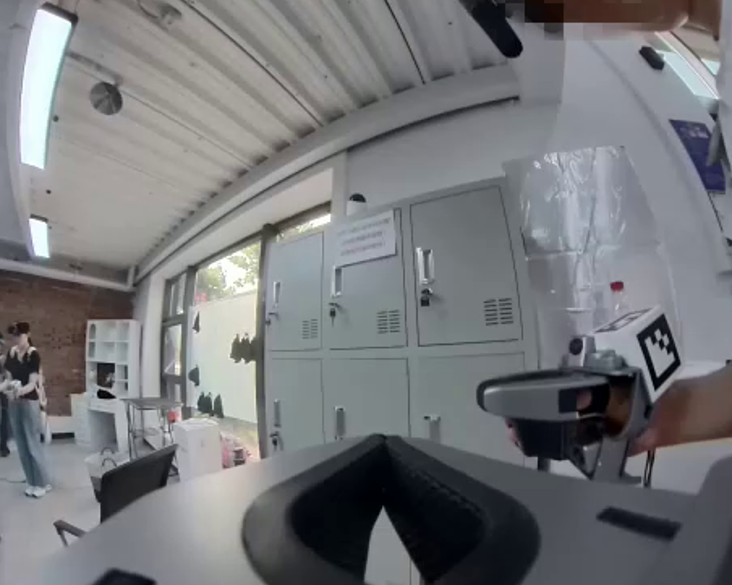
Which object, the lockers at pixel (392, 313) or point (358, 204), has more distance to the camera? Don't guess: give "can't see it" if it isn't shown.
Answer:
Point (358, 204), I'd say.
